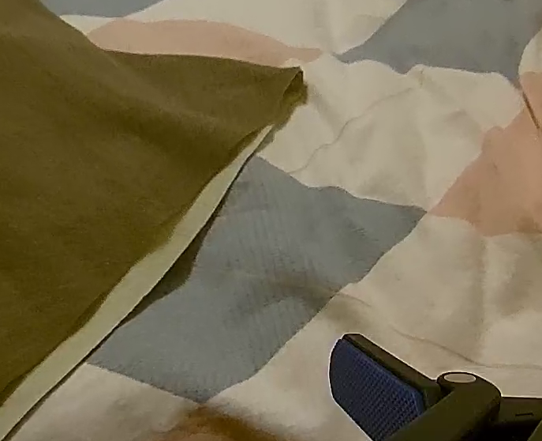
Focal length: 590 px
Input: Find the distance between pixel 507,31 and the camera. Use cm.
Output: 34.8 cm
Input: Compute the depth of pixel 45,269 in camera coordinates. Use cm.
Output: 22.1 cm
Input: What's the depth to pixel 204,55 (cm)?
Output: 32.8 cm
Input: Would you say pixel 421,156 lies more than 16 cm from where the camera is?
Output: yep
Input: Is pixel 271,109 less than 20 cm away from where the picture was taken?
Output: nope
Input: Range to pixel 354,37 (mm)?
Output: 365 mm
